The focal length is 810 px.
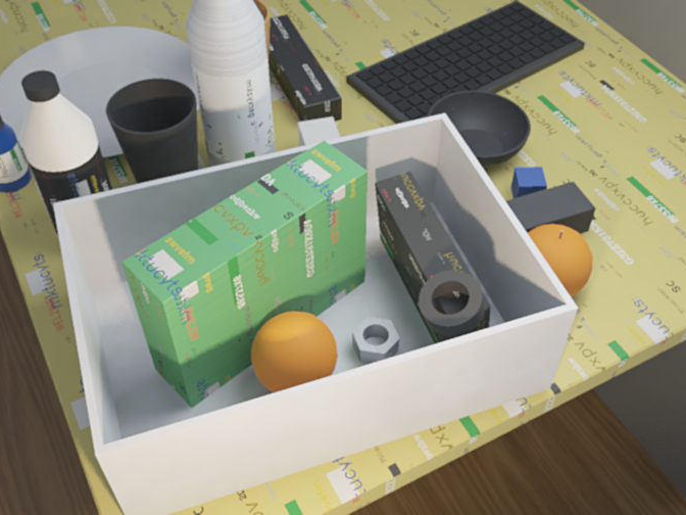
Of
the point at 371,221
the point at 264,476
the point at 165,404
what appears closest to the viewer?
the point at 264,476

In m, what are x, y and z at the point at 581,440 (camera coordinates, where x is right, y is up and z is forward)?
(0.424, -0.326, 1.433)

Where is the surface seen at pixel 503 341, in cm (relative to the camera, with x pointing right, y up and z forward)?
(12.8, -6.7, 64.4)

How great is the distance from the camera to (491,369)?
67.0cm

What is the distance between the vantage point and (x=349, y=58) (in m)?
1.07

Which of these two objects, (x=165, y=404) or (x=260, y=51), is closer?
(x=165, y=404)

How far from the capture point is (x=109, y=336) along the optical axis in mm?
774

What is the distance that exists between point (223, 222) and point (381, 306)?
20.5 cm

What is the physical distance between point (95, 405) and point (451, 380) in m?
0.28

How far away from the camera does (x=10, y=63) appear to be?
1.07m

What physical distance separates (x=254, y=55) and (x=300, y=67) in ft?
0.70

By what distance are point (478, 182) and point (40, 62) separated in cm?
61.2

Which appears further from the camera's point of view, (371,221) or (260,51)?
(371,221)

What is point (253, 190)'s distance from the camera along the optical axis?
68.7cm

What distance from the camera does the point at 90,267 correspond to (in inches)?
31.03

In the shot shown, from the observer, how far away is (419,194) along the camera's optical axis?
0.78 metres

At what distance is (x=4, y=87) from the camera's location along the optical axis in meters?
1.00
